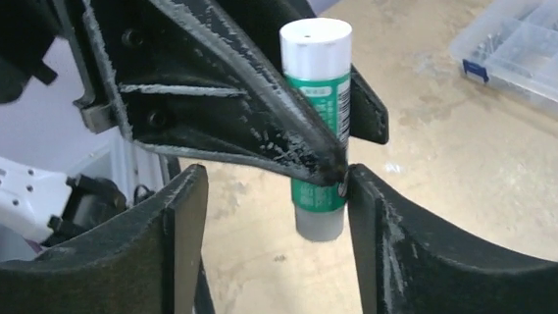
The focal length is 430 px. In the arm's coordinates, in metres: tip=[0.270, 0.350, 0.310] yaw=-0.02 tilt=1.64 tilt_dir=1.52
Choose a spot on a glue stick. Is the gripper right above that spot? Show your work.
Glue stick: at (315, 38)
Going straight down, the gripper lands at: (276, 202)
Error right in the picture ≈ 0.037 m
Error up in the picture ≈ 0.008 m
Picture right, in the arm's axes = (cos(yaw), sin(yaw)) = (cos(-0.02), sin(-0.02)) = (1.000, -0.020)
Picture up, in the arm's axes = (-sin(yaw), cos(yaw)) = (0.020, 1.000)
Move = error right * picture right + error up * picture up = 0.037 * (1.000, -0.020) + 0.008 * (0.020, 1.000) = (0.037, 0.007) m
Target = tip + move = (0.270, 0.350) + (0.037, 0.007) = (0.307, 0.357) m
Length of the move = sqrt(0.037^2 + 0.007^2) = 0.038 m
Lined up (within 0.02 m)? 0.038 >= 0.02, so no
